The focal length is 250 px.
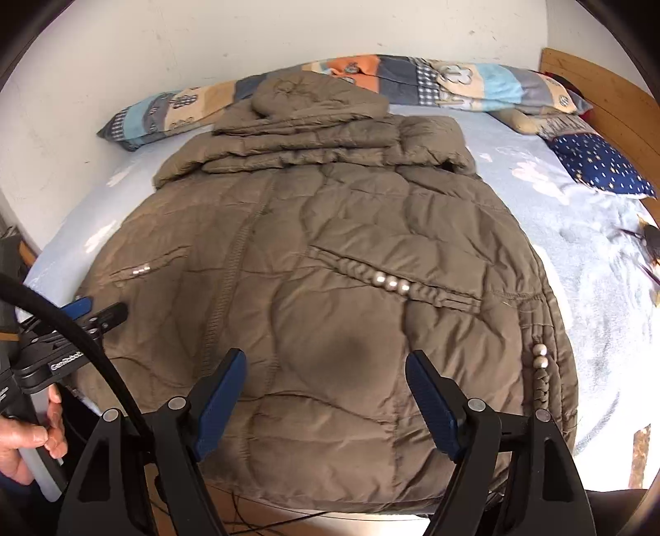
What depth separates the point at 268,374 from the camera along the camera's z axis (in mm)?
150

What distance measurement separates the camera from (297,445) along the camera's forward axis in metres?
0.122

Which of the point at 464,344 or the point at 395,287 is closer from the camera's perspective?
the point at 464,344

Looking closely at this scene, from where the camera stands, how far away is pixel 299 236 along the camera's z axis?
0.687 ft

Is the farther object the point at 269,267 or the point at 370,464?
the point at 269,267

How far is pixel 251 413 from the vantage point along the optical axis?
137 millimetres

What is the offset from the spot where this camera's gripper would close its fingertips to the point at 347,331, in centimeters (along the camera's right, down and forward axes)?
(1.4, -0.4, 3.5)

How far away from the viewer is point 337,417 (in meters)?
0.132

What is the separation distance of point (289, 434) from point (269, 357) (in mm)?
52

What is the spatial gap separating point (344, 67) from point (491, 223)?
0.643m

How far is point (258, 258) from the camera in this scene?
201mm

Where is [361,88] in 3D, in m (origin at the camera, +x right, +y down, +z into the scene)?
(0.056, -0.297, 0.301)

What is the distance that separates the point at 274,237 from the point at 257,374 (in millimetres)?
115

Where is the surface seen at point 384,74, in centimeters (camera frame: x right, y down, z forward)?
(16.5, -58.0, 51.4)

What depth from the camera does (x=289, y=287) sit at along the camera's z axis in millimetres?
186

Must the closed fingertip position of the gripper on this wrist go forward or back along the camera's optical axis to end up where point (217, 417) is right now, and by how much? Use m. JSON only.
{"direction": "back", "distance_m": 0.057}

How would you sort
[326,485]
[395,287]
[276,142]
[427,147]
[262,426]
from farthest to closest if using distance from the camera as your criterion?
[276,142], [427,147], [395,287], [262,426], [326,485]

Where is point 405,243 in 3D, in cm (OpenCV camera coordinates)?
(6.4, -3.1, 19.1)

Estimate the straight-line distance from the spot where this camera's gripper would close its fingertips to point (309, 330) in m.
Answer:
0.039

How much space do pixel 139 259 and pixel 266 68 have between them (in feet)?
2.359

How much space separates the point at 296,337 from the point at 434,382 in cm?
10.0

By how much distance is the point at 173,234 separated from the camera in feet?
0.760

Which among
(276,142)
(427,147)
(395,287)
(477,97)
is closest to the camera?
(395,287)

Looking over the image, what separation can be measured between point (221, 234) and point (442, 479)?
0.852ft

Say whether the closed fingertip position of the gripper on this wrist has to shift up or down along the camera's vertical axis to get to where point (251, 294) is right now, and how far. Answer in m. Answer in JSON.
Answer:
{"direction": "up", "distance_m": 0.027}

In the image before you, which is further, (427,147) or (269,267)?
(427,147)

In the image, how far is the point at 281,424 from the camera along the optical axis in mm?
132
